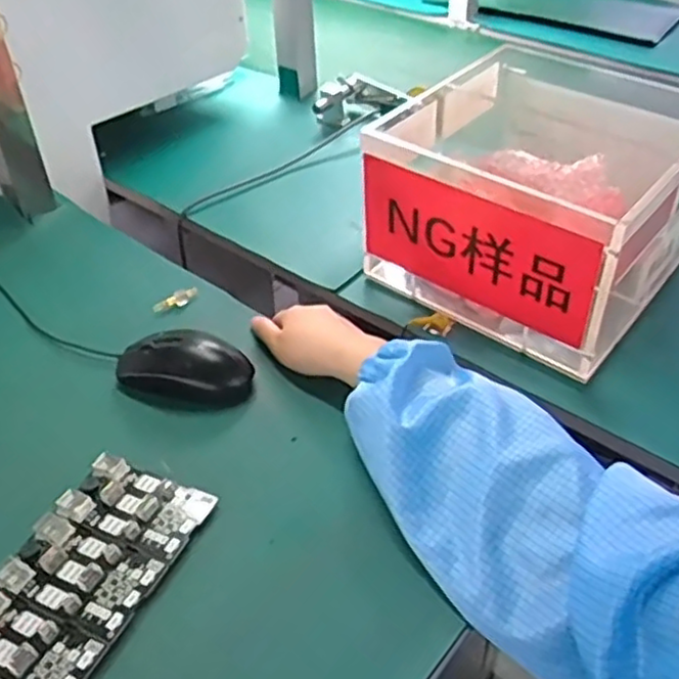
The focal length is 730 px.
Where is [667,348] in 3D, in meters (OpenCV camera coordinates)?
(0.295, 0.008, 0.640)

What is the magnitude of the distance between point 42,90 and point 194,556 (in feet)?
2.266

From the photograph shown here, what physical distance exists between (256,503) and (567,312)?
0.970 feet

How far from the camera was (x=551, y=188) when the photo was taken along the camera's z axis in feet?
2.337

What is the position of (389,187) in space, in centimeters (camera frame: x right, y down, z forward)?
(4.5, -13.8, 65.5)

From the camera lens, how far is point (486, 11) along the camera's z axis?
1.311 meters

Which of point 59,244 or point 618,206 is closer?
point 618,206

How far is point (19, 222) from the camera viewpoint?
0.776 m

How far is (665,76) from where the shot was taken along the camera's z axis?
1.139 metres

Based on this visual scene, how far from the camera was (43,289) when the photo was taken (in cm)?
70.0

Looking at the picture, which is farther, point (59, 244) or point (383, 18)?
point (383, 18)

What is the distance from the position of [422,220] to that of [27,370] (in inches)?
14.30

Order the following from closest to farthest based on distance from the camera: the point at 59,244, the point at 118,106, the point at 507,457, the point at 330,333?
the point at 507,457
the point at 330,333
the point at 59,244
the point at 118,106

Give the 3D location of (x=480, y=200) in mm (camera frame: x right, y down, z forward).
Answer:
(117, -115, 594)

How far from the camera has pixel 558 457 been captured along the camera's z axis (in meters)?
0.454

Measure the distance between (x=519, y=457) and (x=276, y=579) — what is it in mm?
177

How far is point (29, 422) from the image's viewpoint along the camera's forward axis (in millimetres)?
581

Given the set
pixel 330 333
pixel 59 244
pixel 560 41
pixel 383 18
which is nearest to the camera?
pixel 330 333

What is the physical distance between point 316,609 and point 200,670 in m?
0.077

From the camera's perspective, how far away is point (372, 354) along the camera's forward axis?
56.3 centimetres

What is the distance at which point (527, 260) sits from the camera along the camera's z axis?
1.951ft

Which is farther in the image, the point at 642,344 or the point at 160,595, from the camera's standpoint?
the point at 642,344

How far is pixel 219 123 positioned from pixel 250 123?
4.6cm
